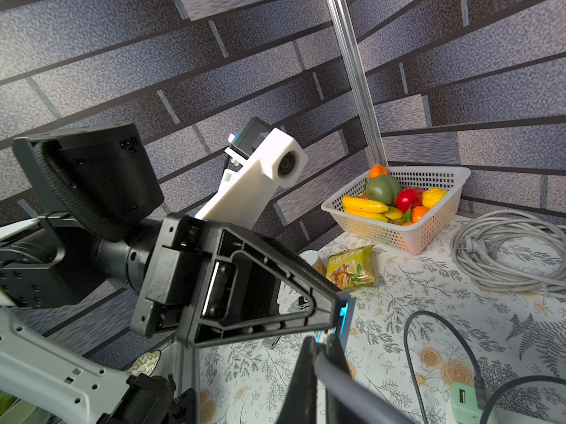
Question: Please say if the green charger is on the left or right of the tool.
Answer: Right.

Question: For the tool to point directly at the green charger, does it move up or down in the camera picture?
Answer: Nudge it down.

